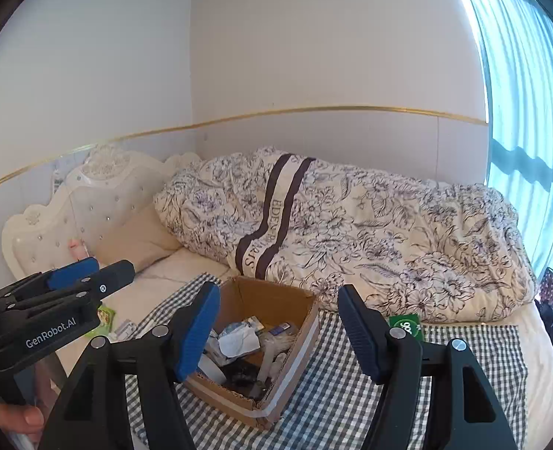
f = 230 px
**Locate the open cardboard box and estimate the distance from the camera (inches).**
<290, 371>, 13 inches

